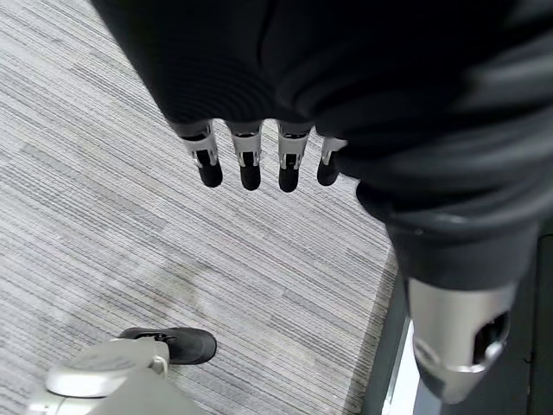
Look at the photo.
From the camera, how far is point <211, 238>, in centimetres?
Close to 63.8 cm.
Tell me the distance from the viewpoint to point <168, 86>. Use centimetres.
About 7.3 cm from the camera.
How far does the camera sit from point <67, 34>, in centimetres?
68.5 cm.
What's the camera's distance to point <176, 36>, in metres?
It's about 0.055 m away.
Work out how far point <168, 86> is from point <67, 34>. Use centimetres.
~91.4 cm
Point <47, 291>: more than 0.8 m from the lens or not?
no
